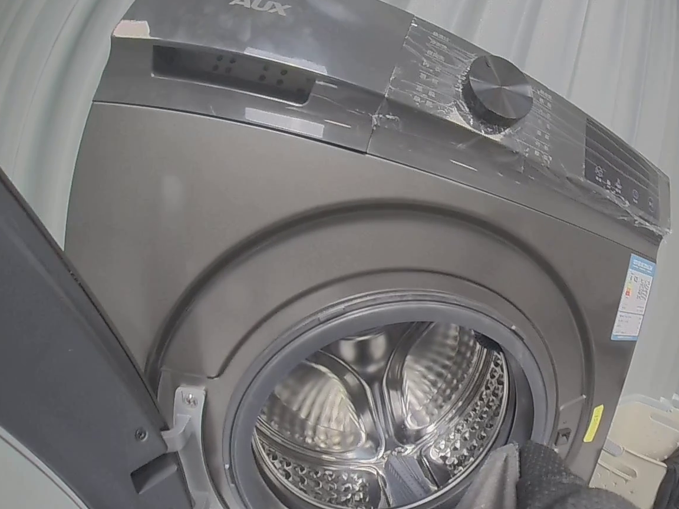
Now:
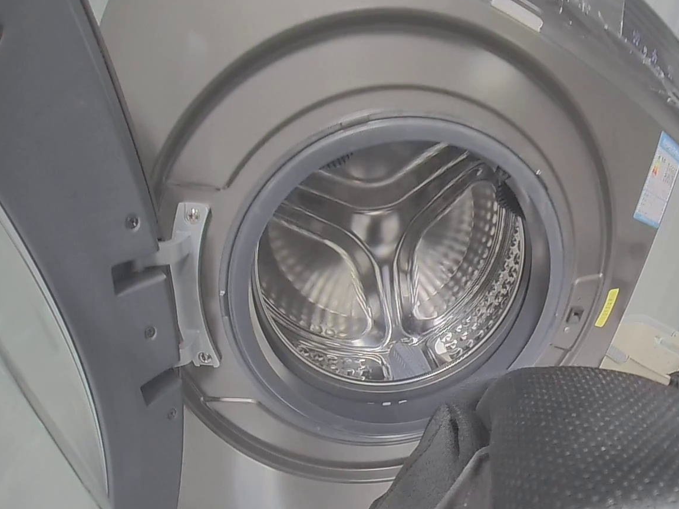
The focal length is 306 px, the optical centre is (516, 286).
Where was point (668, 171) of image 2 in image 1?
[641, 287]
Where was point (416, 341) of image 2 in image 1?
[410, 450]
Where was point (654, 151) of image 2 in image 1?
[625, 274]
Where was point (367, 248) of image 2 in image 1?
[356, 370]
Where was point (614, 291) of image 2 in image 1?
[599, 408]
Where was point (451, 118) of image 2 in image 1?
[425, 297]
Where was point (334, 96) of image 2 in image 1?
[312, 288]
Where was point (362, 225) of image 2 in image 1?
[351, 346]
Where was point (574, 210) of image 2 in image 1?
[552, 348]
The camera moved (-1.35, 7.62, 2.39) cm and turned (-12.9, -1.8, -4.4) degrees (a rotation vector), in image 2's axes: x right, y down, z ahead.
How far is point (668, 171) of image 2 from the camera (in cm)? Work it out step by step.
Match in image 1: (641, 287)
Lens distortion: too large to triangulate
Estimated depth ≈ 35.7 cm
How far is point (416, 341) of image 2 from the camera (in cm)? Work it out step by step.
Match in image 1: (410, 450)
Lens distortion: too large to triangulate
Estimated depth ≈ 60.7 cm
